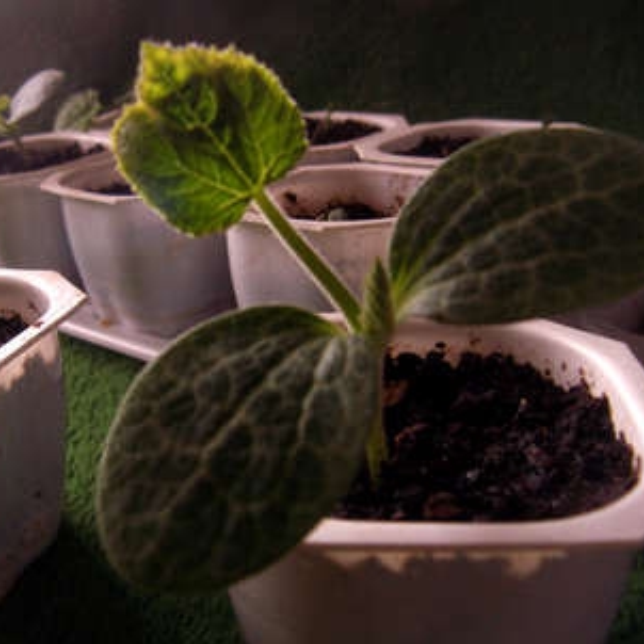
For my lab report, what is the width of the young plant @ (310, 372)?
8.3 centimetres
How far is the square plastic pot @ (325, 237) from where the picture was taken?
23.7 centimetres
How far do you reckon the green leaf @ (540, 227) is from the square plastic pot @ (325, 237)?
10.5 centimetres
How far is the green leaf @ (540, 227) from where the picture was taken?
13.4 centimetres
